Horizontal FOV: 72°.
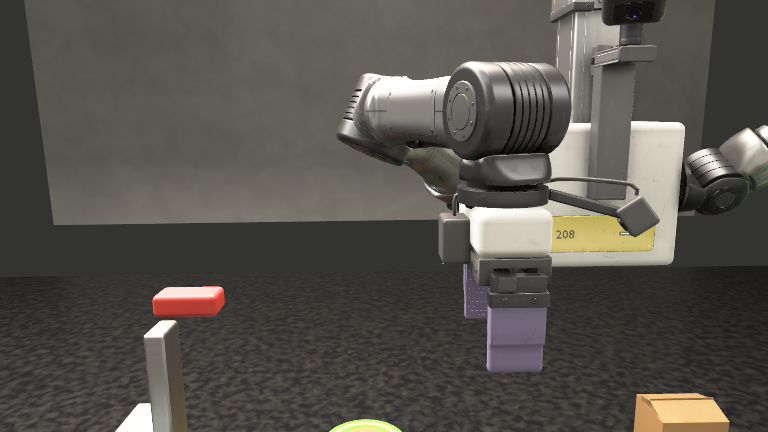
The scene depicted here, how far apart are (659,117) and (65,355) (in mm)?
6801

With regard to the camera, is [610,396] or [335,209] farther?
[335,209]

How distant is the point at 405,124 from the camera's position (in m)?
0.52

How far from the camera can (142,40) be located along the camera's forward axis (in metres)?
6.53

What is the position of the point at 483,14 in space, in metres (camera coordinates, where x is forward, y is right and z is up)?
(6.502, 1.217, 2.465)

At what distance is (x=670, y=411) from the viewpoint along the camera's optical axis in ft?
6.37

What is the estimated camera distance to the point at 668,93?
263.57 inches

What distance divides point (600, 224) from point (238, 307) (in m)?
3.27

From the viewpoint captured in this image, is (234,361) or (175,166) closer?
(234,361)

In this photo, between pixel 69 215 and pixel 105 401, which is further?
pixel 69 215

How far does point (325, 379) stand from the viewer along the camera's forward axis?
9.126 ft

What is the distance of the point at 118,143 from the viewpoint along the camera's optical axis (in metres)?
6.76

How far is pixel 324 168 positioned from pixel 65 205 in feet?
11.17

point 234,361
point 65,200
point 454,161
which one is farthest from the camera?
point 65,200

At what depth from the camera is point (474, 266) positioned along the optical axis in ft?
1.29

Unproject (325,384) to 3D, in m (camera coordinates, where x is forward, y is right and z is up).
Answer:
(2.730, -0.300, -0.865)

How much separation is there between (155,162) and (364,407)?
17.682ft

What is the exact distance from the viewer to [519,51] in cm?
658.7

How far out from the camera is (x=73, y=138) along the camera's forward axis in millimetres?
6745

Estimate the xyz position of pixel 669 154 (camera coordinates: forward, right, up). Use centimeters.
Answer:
(98.2, 52.8, 11.4)

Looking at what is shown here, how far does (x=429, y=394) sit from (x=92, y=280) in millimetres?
3345

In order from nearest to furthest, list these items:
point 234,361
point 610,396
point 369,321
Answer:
point 610,396, point 234,361, point 369,321

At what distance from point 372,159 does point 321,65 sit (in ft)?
4.34
